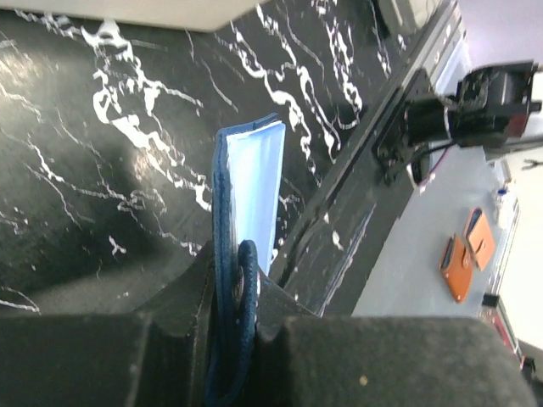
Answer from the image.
Out of the surface at (31, 114) and the surface at (121, 55), the one further from the camera is the surface at (121, 55).
The surface at (367, 191) is at a depth of 48.7 centimetres.
Relative to the camera, the surface at (459, 31) sits at a depth of 70.0 centimetres.
The range from the camera to the surface at (71, 202) is 22.9 centimetres.
